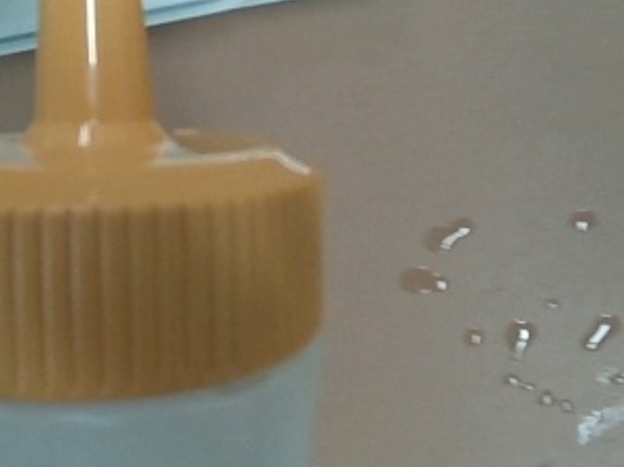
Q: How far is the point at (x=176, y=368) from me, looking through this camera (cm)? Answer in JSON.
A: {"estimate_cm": 8.3}
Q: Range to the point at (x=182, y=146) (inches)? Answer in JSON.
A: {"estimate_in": 12.0}
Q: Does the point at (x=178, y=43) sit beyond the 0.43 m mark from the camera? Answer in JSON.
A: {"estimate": false}
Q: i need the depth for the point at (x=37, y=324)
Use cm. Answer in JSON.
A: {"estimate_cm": 7.2}
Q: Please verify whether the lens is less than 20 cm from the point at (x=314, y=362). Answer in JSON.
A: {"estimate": false}
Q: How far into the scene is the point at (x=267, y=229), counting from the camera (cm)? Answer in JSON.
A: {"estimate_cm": 29.7}
